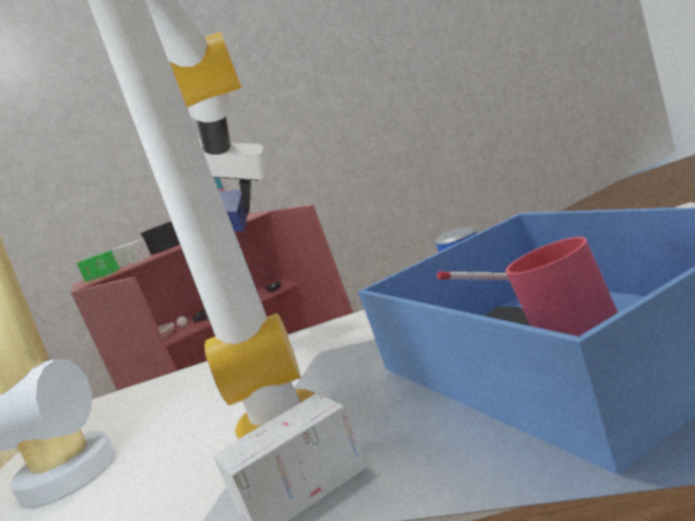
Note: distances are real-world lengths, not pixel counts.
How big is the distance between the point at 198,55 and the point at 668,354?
70.3cm

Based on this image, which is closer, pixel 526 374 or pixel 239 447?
pixel 526 374

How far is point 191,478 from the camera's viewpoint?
29.09 inches

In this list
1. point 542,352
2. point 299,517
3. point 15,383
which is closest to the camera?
point 542,352

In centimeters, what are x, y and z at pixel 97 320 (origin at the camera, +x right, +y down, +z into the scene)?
(-86.0, 20.7, 207.2)

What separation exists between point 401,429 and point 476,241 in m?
0.337

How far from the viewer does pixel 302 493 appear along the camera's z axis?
58.7cm

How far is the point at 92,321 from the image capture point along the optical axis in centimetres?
209.6

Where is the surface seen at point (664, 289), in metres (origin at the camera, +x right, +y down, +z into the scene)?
(0.262, 0.024, 0.497)

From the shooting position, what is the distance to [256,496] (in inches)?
22.21

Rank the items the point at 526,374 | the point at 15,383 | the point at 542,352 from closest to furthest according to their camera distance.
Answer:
1. the point at 542,352
2. the point at 526,374
3. the point at 15,383

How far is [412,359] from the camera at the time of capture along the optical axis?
29.69 inches

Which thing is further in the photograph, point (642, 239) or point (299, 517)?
point (642, 239)

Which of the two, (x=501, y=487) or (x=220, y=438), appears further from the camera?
(x=220, y=438)

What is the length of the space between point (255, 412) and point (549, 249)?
1.311ft

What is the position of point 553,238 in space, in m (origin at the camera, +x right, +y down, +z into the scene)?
(0.302, -0.032, 0.882)

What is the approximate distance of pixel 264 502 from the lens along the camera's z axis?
0.569 meters

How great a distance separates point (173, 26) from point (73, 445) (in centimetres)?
60.0

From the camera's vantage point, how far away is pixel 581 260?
2.057 feet

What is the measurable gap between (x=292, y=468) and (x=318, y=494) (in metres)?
0.042

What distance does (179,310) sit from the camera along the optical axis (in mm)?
2578

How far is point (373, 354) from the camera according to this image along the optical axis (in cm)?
91.9

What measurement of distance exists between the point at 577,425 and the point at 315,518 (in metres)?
0.256
